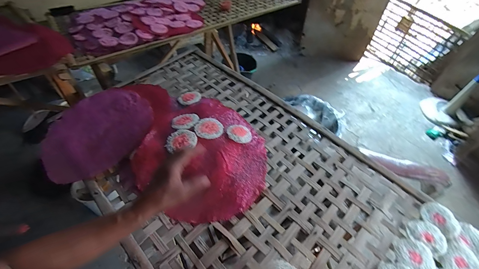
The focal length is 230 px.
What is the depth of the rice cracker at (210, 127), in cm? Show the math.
Opposite edges: (194, 128), (223, 128)
True size ≈ 8.6 cm
Size in the image = 223 − 194 = 29 px
Depth = focal length × true size / size in the image = 230 × 8.6 / 29 = 68.2 cm
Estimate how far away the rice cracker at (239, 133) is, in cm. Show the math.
Opposite edges: (227, 134), (251, 134)
True size ≈ 7.1 cm
Size in the image = 251 − 227 = 24 px
Depth = focal length × true size / size in the image = 230 × 7.1 / 24 = 68.0 cm
